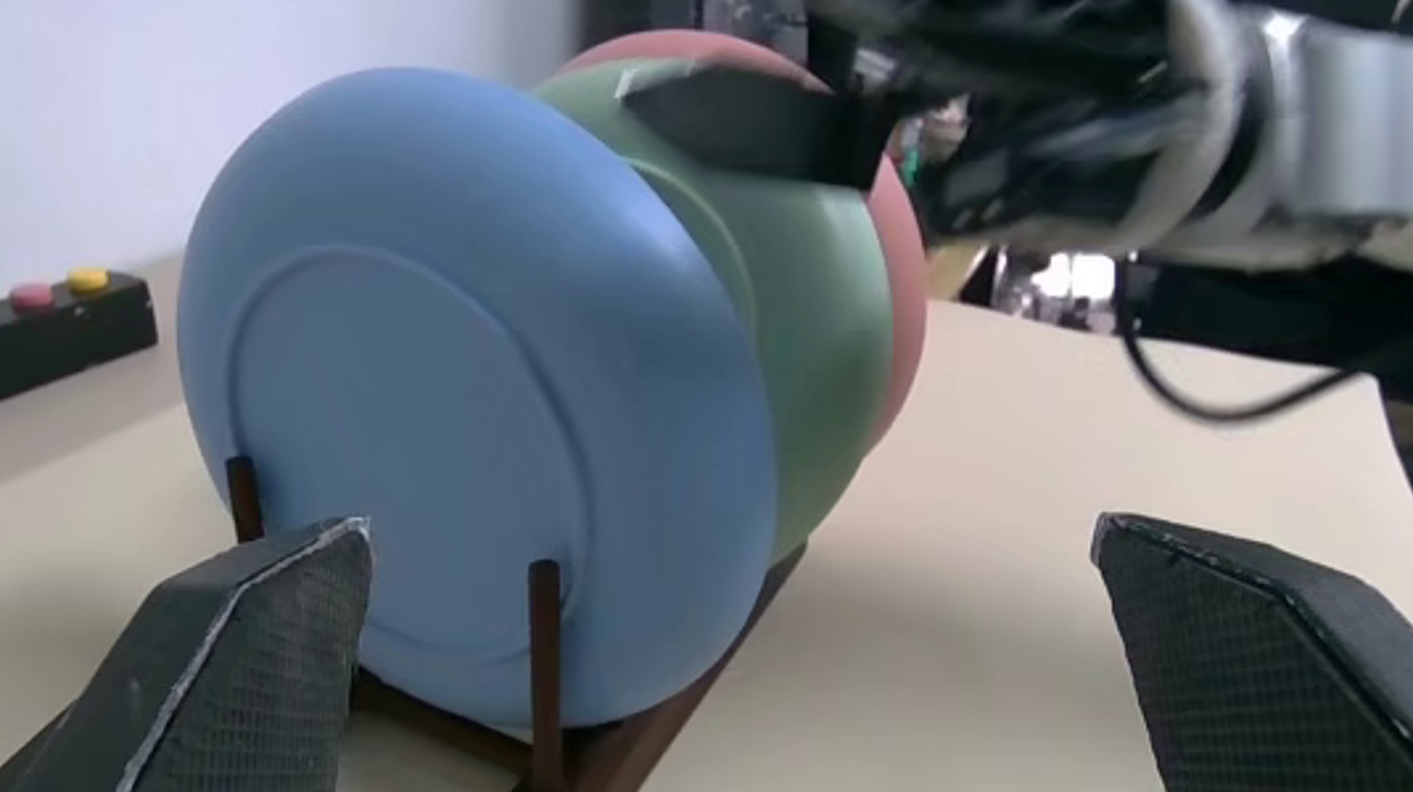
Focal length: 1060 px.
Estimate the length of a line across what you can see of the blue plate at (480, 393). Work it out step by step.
True size ≈ 17.3 cm
Edges: (261, 127), (706, 667)
Size in pixels = √((706 - 261)² + (667 - 127)²) = 700 px
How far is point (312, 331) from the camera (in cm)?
25.9
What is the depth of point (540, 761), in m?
0.28
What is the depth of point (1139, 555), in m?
0.09
